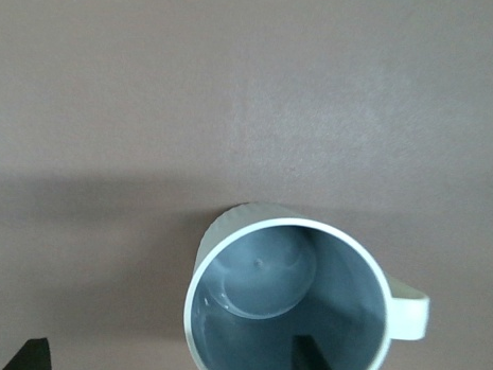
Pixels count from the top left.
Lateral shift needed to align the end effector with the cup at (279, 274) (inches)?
right 2 inches
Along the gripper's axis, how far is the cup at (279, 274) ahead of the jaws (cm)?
8 centimeters
